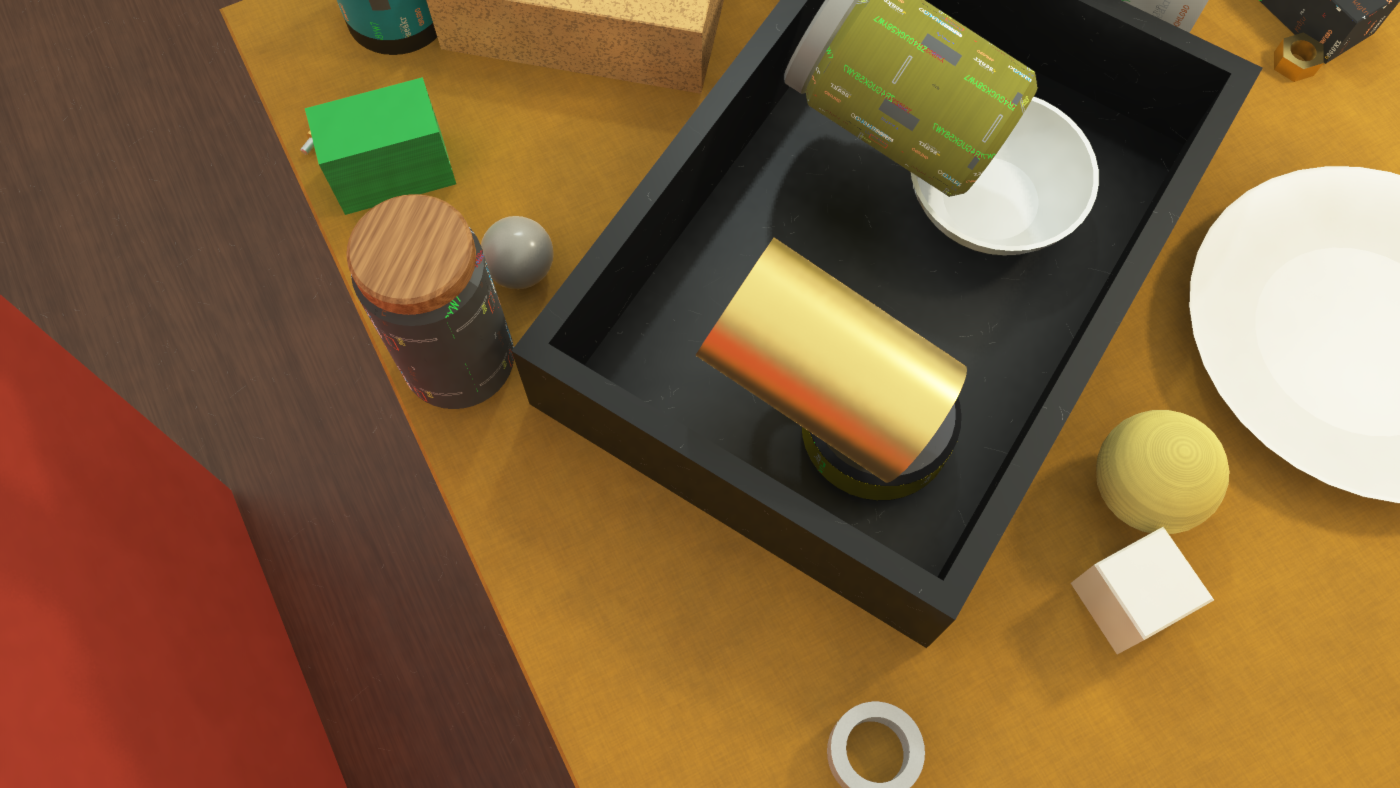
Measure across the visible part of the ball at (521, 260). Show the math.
True span ≈ 4.2 cm
Endpoints: (507, 217), (530, 286)
Span in pixels = √((530 - 507)² + (286 - 217)²) = 73 px
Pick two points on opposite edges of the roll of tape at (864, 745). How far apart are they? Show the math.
True span ≈ 4.8 cm
Endpoints: (828, 745), (923, 745)
Span in pixels = 923 - 828 = 95 px
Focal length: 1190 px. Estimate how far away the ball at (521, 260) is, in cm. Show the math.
Depth = focal length × true span / span in pixels = 1190 × 4.2 / 73 = 68.5 cm
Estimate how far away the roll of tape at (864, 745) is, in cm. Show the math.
Depth = focal length × true span / span in pixels = 1190 × 4.8 / 95 = 60.1 cm
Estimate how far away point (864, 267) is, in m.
0.719
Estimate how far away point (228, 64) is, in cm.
164.8
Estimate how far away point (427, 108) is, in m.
0.697
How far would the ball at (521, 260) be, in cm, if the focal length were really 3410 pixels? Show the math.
Depth = focal length × true span / span in pixels = 3410 × 4.2 / 73 = 196.2 cm
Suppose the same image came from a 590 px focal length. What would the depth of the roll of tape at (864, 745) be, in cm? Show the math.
Depth = focal length × true span / span in pixels = 590 × 4.8 / 95 = 29.8 cm
